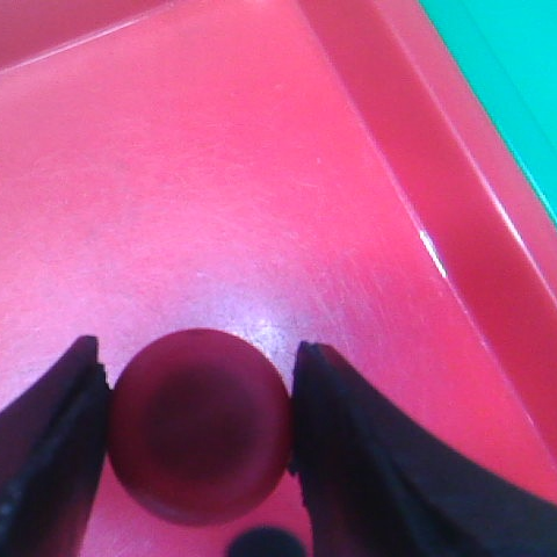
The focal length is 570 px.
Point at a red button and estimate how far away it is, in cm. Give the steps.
Position in the image: (200, 428)
Endpoints: (199, 330), (199, 523)
Span in the image = 523 - 330 = 193 px
True span: about 3.8 cm
Depth = focal length * true span / span in the image = 570 * 3.8 / 193 = 11.2 cm
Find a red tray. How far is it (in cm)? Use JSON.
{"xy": [277, 173], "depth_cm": 21.0}
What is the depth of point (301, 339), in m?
0.196
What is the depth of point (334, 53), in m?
0.216
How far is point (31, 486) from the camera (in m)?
0.070
